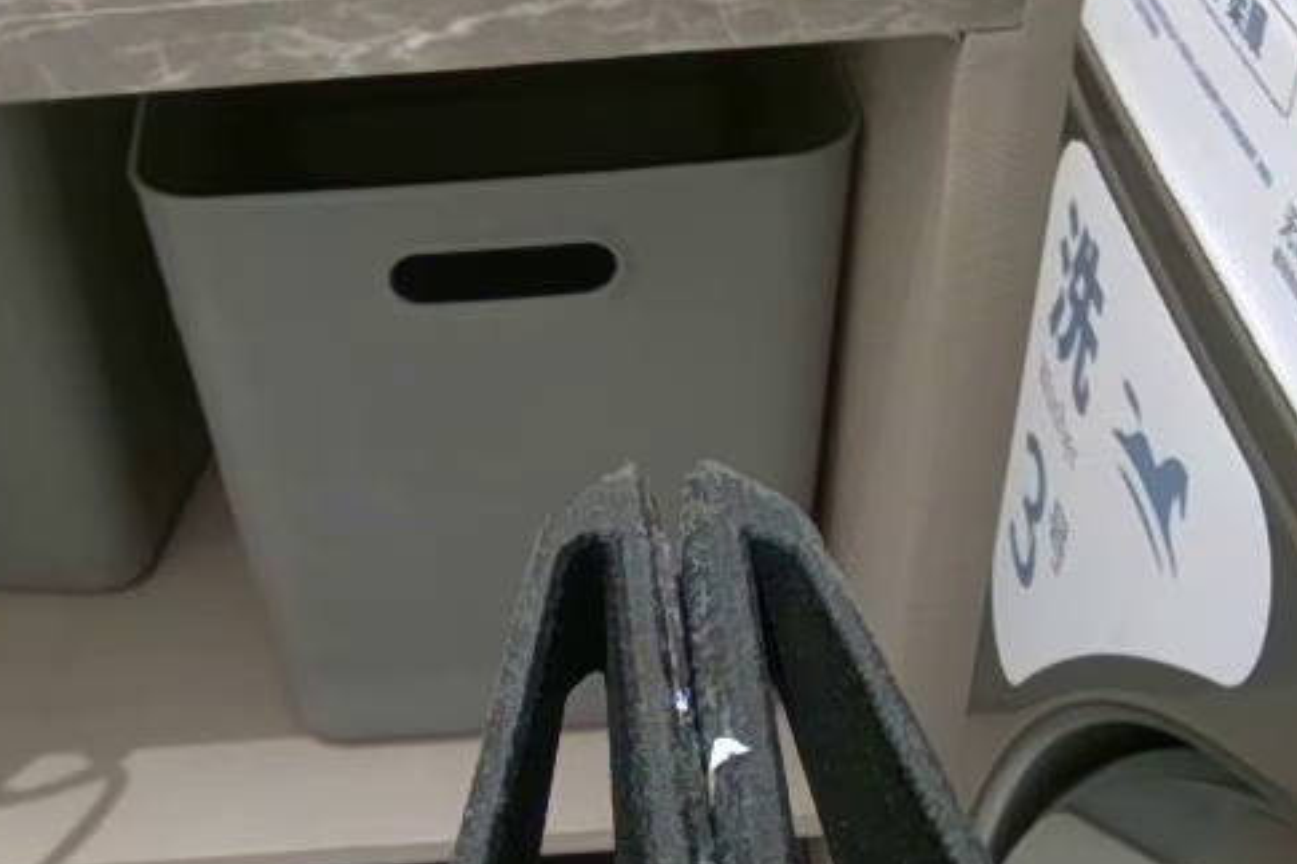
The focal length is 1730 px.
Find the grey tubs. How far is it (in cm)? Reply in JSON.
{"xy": [496, 391], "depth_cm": 64.0}
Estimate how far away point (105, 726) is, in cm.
80.7
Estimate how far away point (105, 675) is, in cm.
82.8
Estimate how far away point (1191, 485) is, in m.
0.309
